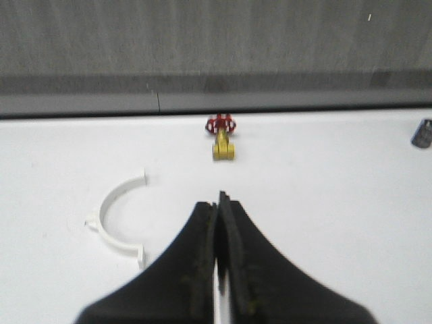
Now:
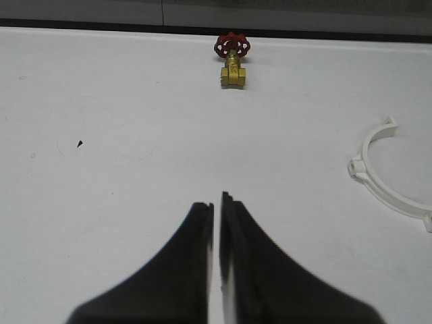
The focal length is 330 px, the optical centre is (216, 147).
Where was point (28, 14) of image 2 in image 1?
[39, 109]
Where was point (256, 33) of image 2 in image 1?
[242, 112]
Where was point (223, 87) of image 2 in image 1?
[214, 161]
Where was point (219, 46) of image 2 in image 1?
[209, 127]
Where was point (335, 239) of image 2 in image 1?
hidden
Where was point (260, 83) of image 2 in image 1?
[247, 156]
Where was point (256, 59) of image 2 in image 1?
[243, 134]
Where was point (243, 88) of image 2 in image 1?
[233, 160]
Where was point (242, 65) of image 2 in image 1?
[231, 141]
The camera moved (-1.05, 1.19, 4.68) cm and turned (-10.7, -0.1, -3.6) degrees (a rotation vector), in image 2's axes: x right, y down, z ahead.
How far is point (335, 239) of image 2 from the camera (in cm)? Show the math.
Same point in image 1: hidden, so can't triangulate
Estimated depth ≈ 34.1 cm
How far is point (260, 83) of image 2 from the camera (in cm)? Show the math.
Same point in image 1: (247, 156)
Lens distortion: small
With the camera's turn undone = (247, 156) rotated by (10.7, 0.1, 3.6) degrees = (249, 96)
Shift in y = 96 - 83 = 13 px
Pixels from centre = 96 - 147 = -51 px
Depth = (focal length · move down - pixels from centre · move ahead) / shift = (330 · 1.19 - (-51) · 4.68) / 13 = (392.7 - (-238.68)) / 13 = 631.38 / 13 = 48.6 cm
